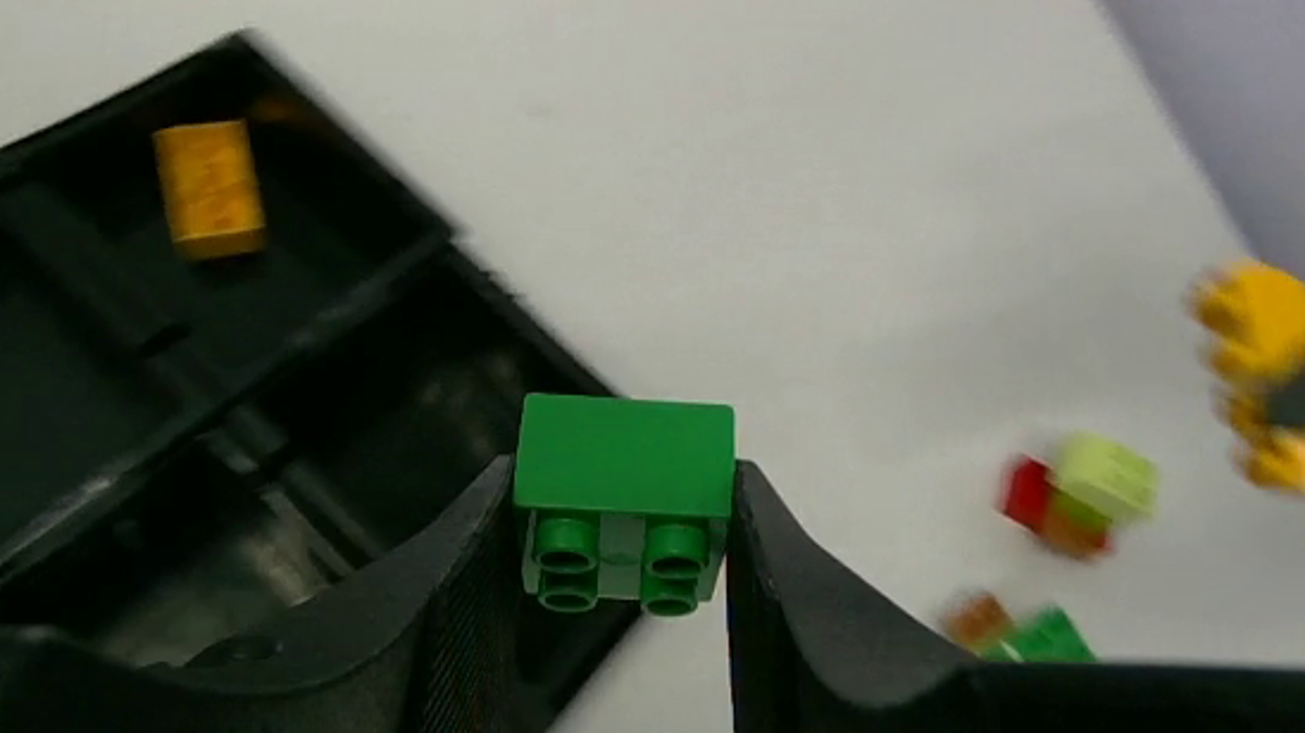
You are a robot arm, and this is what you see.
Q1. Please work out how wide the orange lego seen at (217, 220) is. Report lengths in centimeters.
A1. about 4.0cm

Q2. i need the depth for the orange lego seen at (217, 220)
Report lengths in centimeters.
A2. about 42.5cm

